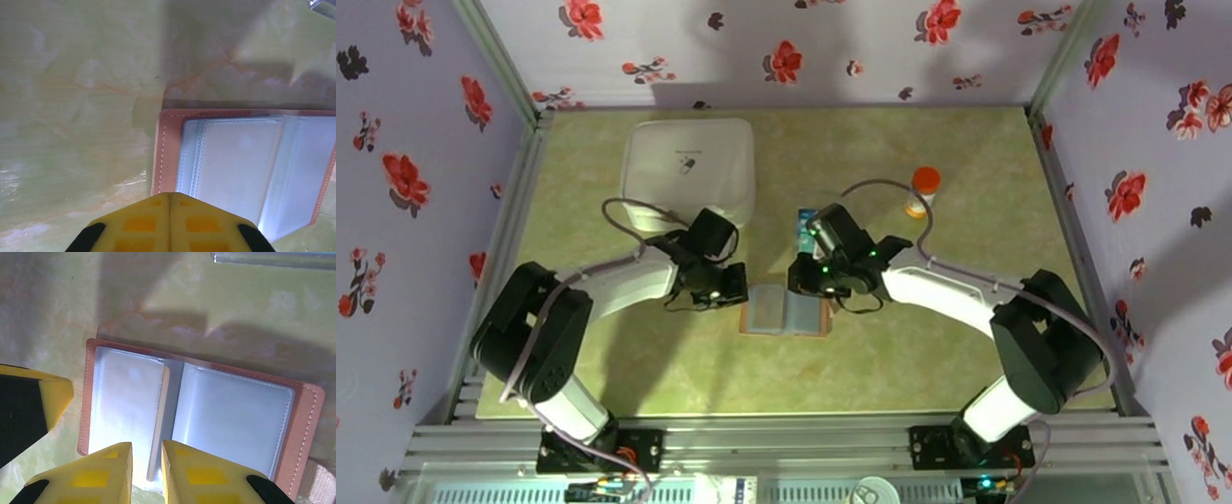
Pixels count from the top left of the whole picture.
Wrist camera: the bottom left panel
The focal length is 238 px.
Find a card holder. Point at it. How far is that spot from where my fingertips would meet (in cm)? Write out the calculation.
Where the fingertips would meet: pixel (146, 452), depth ≈ 9.3 cm
Card holder: pixel (231, 421), depth ≈ 13.5 cm
Forward = object depth − fingertip depth = 13.5 − 9.3 = 4.2 cm
Right of the fingertips ≈ 4.9 cm
Down from the fingertips ≈ -0.1 cm
Distance = √(forward² + right² + down²) = √(4.2² + 4.9² + (-0.1)²) = 6.5 cm
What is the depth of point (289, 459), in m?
0.125
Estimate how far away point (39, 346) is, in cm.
23.5
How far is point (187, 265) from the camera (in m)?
0.152
